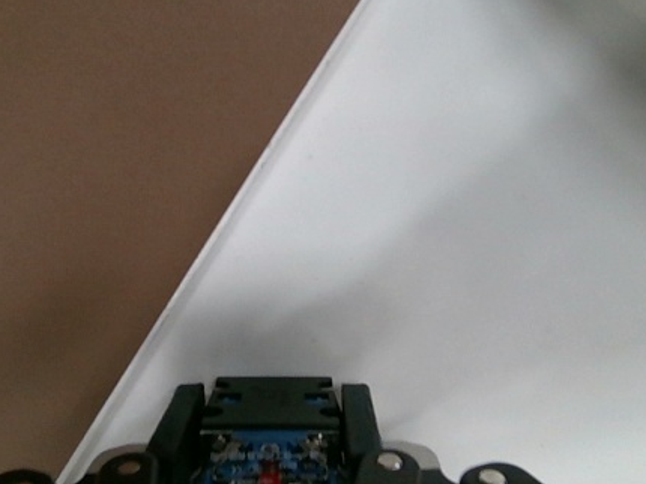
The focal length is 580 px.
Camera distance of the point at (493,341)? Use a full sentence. The point at (493,341) is at a depth of 6.8 inches.
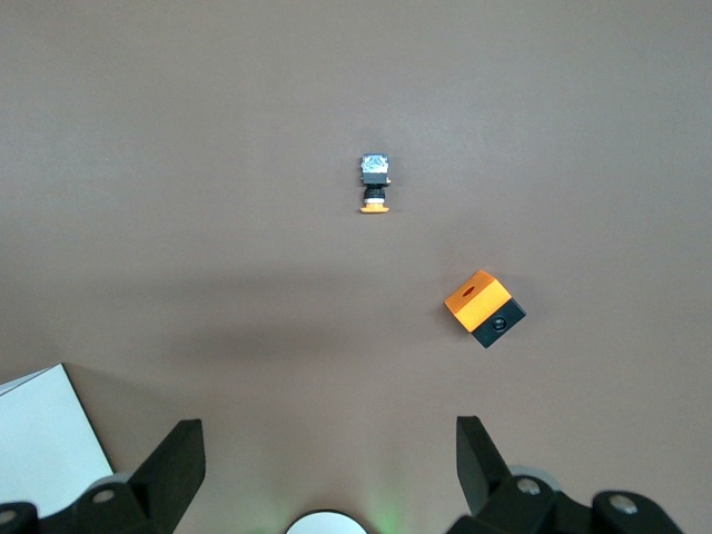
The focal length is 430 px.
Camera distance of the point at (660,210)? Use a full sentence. The point at (660,210) is at a depth of 23.7 inches.
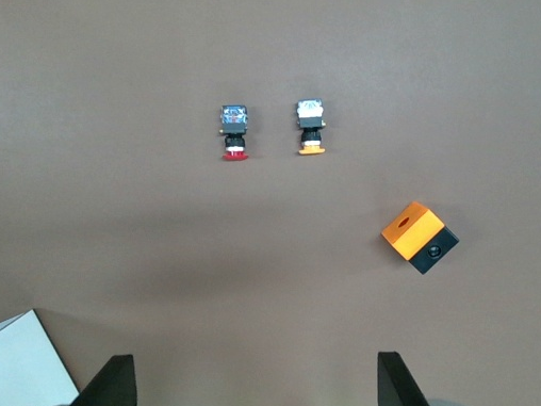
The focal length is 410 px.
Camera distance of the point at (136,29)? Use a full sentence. The point at (136,29) is at a depth of 23.9 inches.
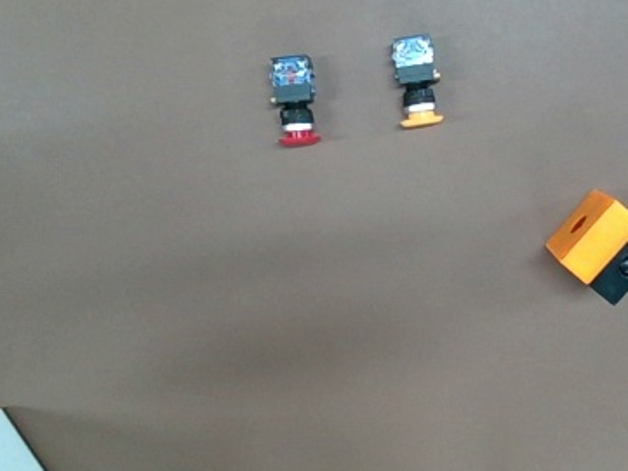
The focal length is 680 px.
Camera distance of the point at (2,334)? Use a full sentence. The point at (2,334) is at a depth of 28.8 inches.
